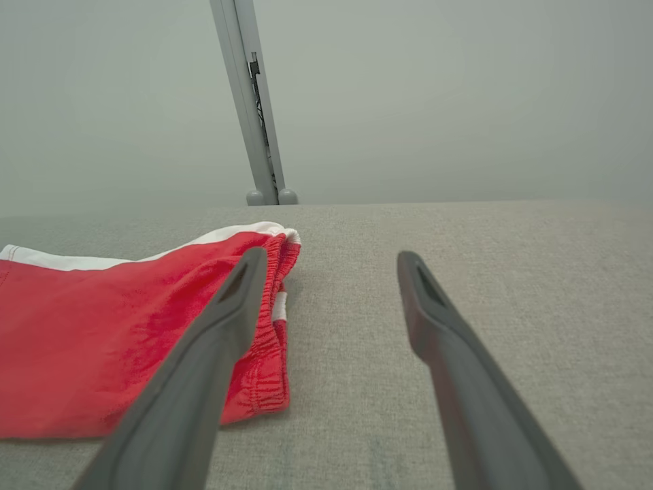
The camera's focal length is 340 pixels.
estimated depth of the spot at <364, 427> = 18.1 centimetres
estimated depth of the spot at <464, 395> = 6.4 centimetres
estimated depth of the spot at <304, 145> = 62.8 centimetres
estimated depth of the spot at <363, 329> = 23.1 centimetres
estimated depth of the spot at <305, 55> = 53.2 centimetres
estimated depth of the spot at <80, 275> = 27.7 centimetres
